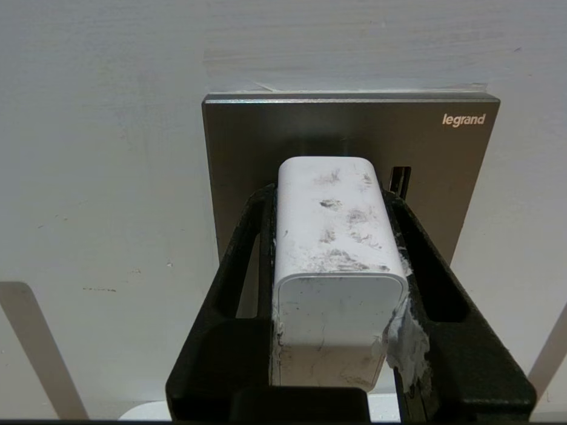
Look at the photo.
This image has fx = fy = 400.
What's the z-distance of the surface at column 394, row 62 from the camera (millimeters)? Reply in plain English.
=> Its depth is about 115mm.
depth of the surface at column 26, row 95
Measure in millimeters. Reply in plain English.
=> I'd estimate 118mm.
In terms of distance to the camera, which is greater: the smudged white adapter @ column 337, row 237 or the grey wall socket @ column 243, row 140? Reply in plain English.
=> The grey wall socket is further away.
